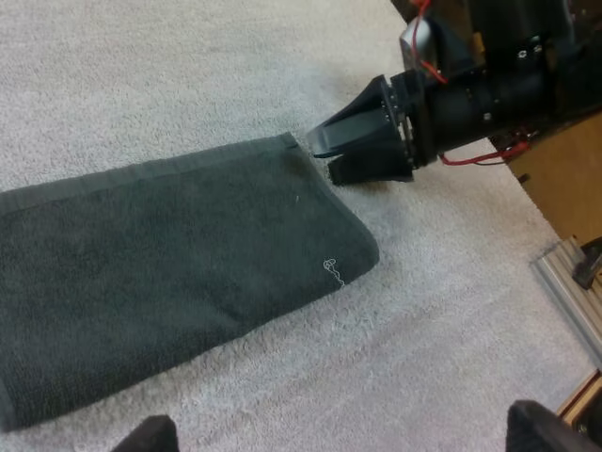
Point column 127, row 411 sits 32.5 cm from the camera.
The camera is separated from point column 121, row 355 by 33.5 cm.
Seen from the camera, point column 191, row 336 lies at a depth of 36.4 cm.
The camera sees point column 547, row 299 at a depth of 59.2 cm.
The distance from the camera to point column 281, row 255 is 43.1 cm.
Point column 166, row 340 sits 35.4 cm from the camera.
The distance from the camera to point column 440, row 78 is 40.4 cm.
